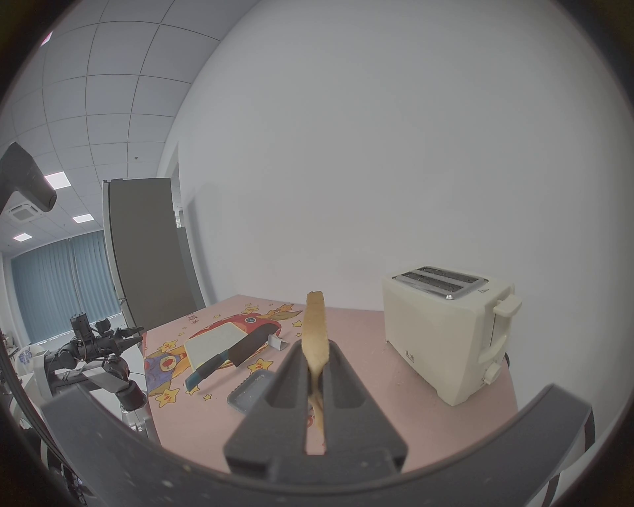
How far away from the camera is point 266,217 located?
0.71 meters

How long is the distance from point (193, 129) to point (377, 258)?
69.37 inches

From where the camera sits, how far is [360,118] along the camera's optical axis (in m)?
0.41

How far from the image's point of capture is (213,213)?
1.01m

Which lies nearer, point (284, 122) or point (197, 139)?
point (284, 122)

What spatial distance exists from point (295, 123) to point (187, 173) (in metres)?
1.32

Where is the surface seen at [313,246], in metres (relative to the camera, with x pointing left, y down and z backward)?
(0.012, -0.019, -0.599)

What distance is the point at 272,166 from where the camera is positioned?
641 mm

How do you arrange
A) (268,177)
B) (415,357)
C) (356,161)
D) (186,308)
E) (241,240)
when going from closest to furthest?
(415,357)
(356,161)
(268,177)
(241,240)
(186,308)

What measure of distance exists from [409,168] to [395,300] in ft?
1.07

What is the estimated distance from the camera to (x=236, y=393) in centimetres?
25.5

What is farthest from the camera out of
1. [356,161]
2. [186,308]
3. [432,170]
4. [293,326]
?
[186,308]

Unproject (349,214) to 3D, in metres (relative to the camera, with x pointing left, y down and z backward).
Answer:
(-0.097, -0.113, -0.500)

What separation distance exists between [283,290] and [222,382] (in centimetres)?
46.7

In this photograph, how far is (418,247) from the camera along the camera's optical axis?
404 millimetres

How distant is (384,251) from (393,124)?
353 millimetres

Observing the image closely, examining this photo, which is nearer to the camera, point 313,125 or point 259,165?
point 313,125

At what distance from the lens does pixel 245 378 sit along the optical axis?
310 mm

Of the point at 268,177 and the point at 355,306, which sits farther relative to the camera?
the point at 268,177

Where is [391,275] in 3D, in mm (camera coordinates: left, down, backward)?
(-155, 48, -338)

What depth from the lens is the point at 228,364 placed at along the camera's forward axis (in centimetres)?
35.8

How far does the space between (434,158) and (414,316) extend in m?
0.37

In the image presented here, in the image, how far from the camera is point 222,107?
80.6cm
